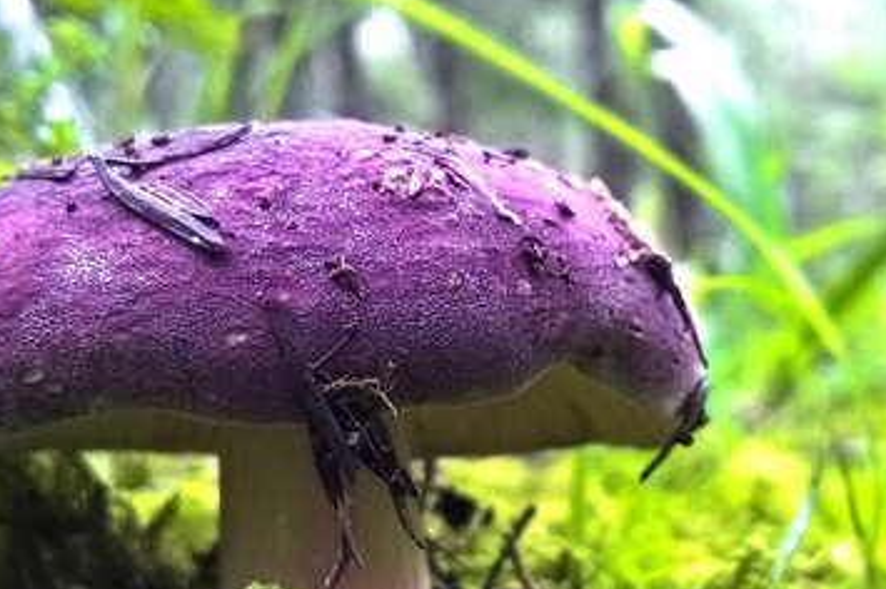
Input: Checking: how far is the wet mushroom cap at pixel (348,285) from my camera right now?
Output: approximately 0.222 meters
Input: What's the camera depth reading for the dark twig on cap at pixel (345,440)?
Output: approximately 0.220 meters
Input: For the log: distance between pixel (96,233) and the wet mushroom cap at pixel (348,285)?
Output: approximately 0.034 meters
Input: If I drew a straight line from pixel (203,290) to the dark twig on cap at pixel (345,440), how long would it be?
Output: approximately 0.025 meters
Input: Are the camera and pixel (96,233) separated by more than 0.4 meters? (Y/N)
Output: N
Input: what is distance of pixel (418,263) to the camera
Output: approximately 0.225 meters
